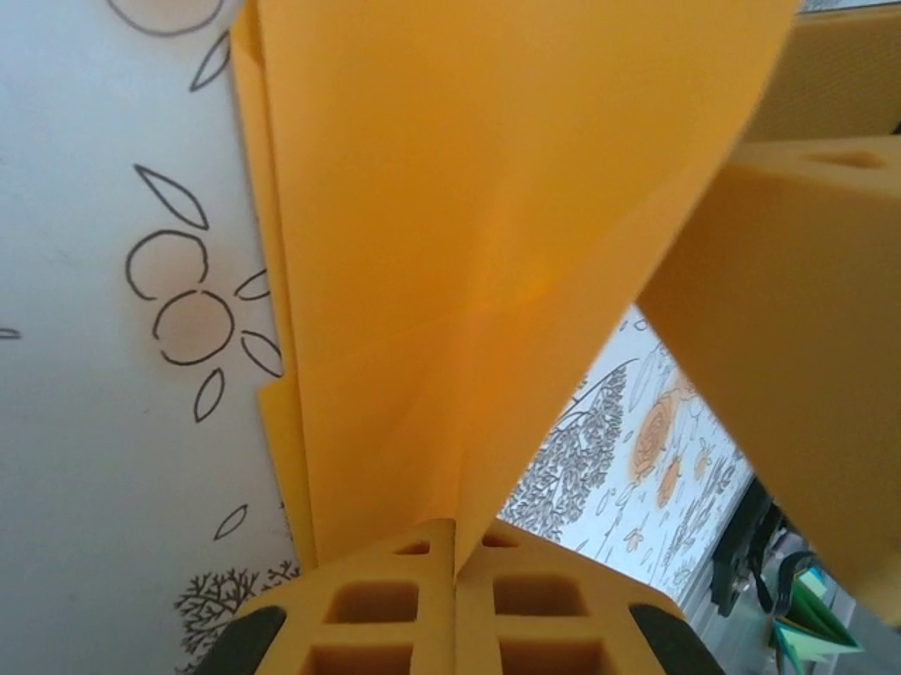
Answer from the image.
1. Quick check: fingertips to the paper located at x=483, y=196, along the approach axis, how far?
1.6 centimeters
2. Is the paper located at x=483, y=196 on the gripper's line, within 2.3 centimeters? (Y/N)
N
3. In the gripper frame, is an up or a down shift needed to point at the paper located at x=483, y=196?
up
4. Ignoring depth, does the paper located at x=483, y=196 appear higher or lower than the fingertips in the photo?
higher
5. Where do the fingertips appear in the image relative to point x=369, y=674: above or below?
above
